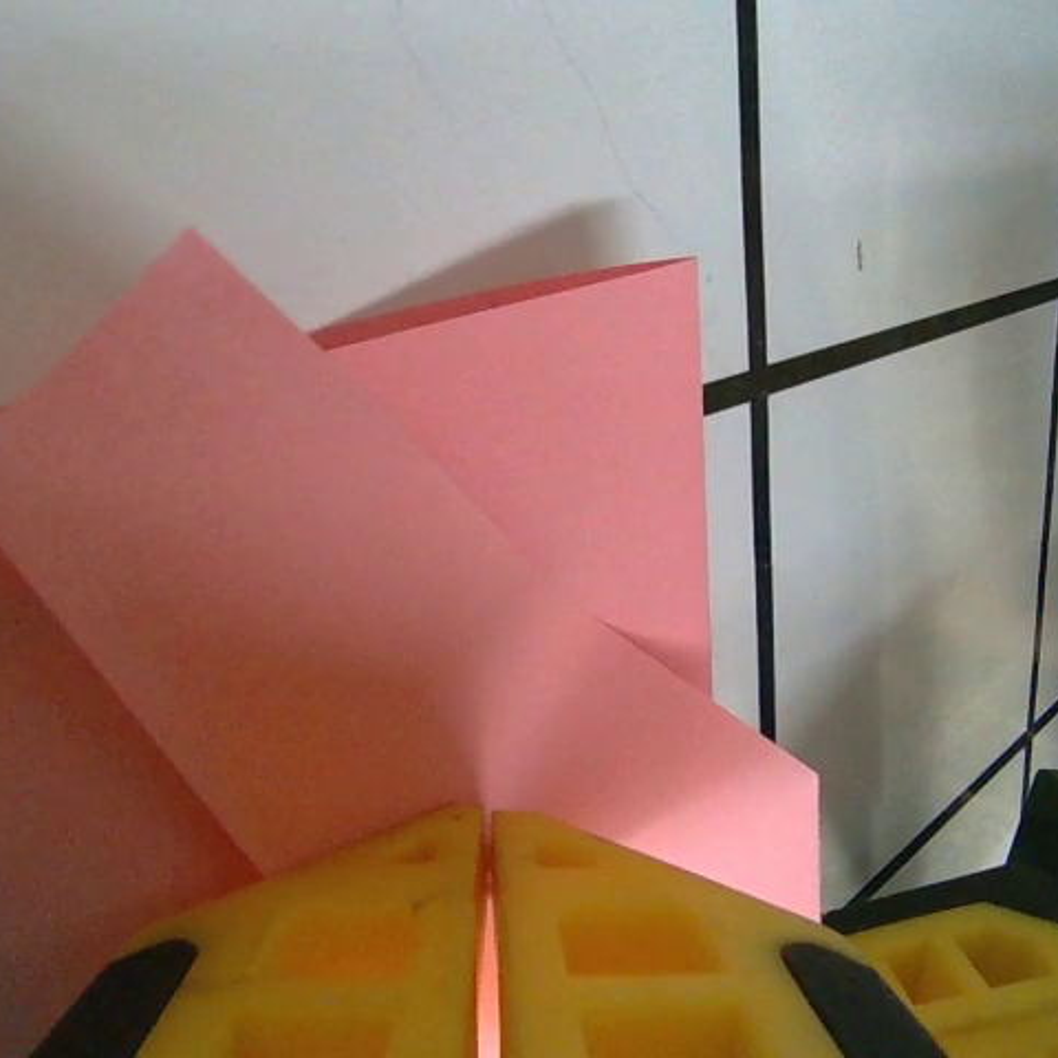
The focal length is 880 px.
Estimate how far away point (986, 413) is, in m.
0.16
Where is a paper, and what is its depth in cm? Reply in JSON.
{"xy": [344, 655], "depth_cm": 7.2}
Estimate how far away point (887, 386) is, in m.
0.13
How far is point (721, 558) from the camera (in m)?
0.12
